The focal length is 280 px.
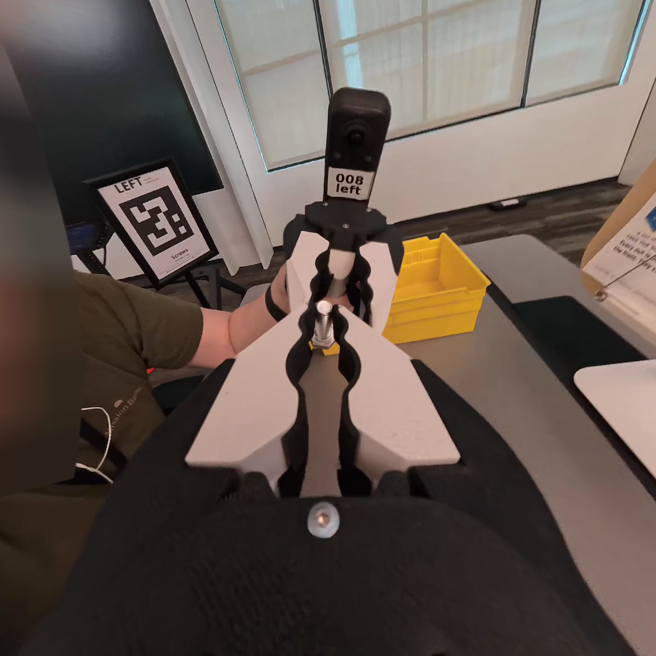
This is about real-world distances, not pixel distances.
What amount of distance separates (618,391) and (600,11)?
10.773 ft

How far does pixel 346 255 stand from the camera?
9.59 inches

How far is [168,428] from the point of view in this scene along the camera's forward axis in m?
0.072

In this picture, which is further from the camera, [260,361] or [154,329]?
[154,329]

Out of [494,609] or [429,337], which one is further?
[429,337]

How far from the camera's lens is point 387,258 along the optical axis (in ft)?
0.692

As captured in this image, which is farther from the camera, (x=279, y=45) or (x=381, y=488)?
(x=279, y=45)

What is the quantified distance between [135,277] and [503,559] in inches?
143.50

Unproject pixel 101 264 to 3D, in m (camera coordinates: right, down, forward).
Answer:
(-1.418, -0.394, 1.722)

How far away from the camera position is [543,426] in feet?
1.095

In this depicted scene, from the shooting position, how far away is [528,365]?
403 millimetres

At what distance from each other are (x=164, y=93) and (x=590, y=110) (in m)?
3.155

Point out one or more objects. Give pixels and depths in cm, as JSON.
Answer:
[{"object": "bolt", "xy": [322, 328], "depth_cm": 14.8}, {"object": "instruction board", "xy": [631, 248], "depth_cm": 27.5}, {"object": "bin", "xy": [436, 316], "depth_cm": 44.7}]

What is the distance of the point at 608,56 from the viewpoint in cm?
211.7

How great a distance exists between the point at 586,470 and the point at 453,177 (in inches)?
114.55

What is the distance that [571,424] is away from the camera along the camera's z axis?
0.328m

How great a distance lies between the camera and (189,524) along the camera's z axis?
1.96 inches

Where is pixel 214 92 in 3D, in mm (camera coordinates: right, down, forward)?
(-886, -1830, 2141)
